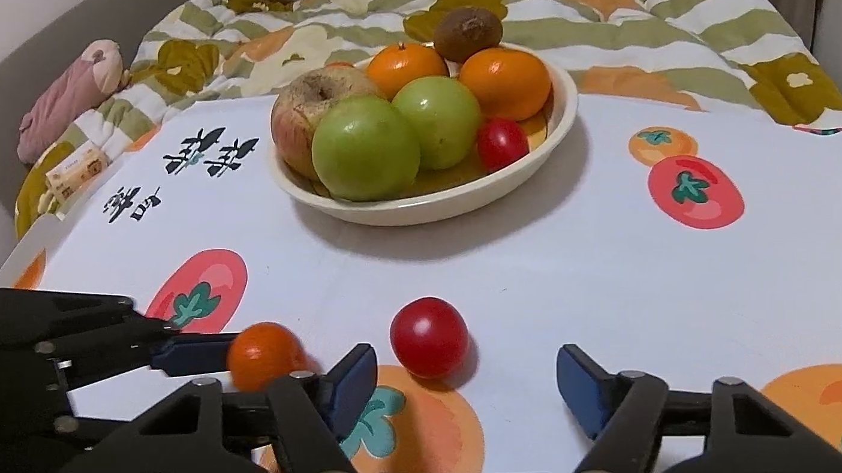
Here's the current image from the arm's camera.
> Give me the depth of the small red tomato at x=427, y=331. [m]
Estimated at 0.170m.
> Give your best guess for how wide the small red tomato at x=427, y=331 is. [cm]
Close to 3.1cm.
